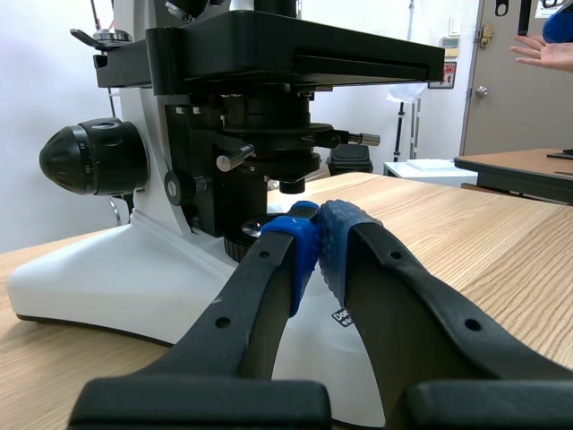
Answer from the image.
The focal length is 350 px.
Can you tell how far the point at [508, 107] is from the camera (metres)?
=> 2.832 m.
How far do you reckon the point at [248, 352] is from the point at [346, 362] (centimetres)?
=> 11.3 cm.
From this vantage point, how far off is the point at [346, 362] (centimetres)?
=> 16.2 cm.
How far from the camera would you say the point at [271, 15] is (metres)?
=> 0.107 m.
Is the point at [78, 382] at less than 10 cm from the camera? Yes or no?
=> No.
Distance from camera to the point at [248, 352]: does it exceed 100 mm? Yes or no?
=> No.
